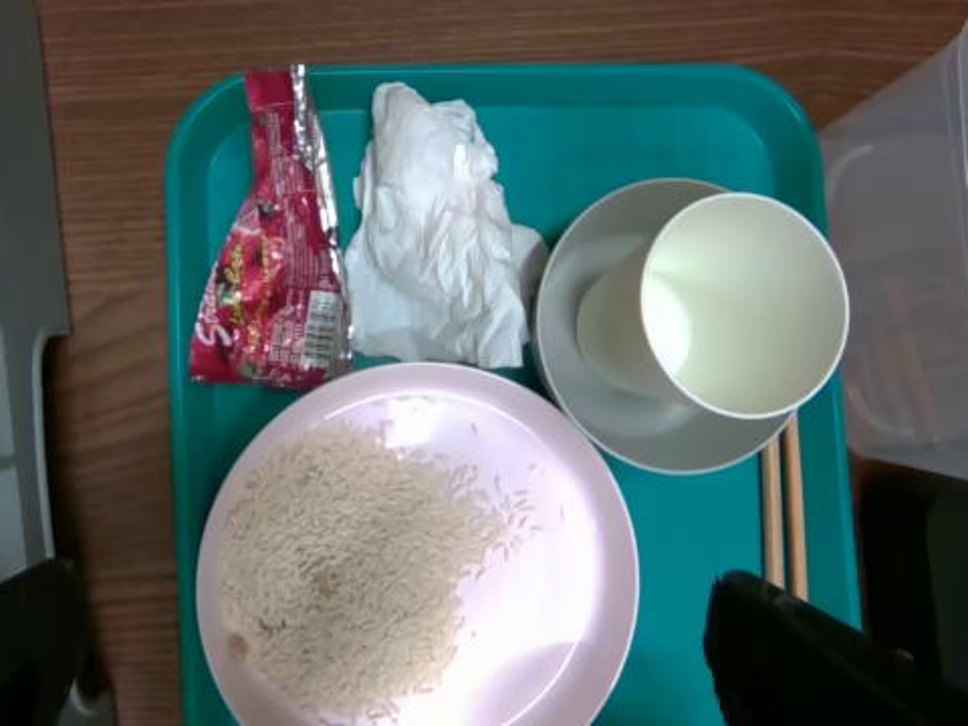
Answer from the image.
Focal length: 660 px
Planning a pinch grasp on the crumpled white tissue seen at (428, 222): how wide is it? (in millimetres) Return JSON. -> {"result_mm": 81}
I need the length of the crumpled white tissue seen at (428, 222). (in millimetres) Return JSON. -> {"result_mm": 114}
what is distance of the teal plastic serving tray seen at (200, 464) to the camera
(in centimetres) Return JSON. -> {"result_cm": 28.2}
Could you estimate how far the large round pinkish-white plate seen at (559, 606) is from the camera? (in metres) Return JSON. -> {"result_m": 0.294}
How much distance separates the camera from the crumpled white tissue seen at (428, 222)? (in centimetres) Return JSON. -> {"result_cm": 27.7}
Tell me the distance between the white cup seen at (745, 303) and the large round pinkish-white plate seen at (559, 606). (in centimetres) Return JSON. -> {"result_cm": 15.2}
